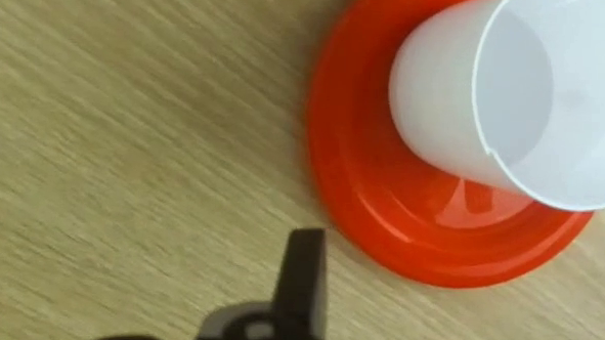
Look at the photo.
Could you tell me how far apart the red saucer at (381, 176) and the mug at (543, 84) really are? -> Approximately 72 mm.
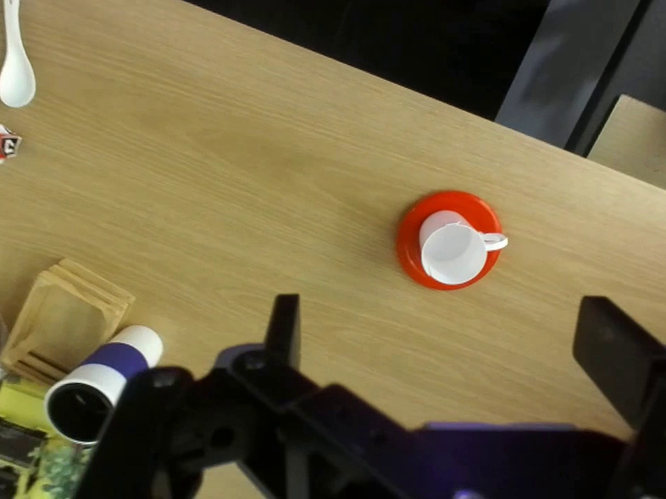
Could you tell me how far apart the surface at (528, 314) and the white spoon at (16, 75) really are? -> Approximately 723 mm.
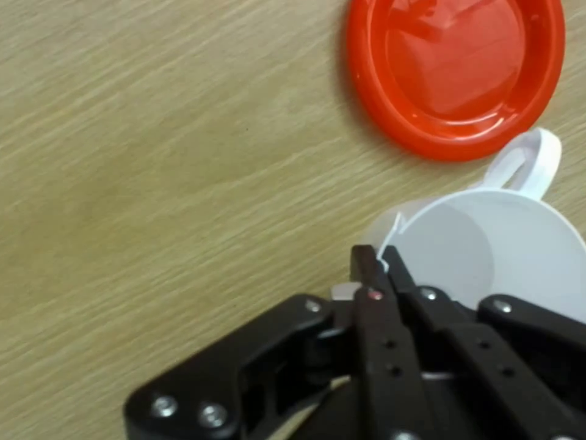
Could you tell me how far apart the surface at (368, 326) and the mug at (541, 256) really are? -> Approximately 107 mm.
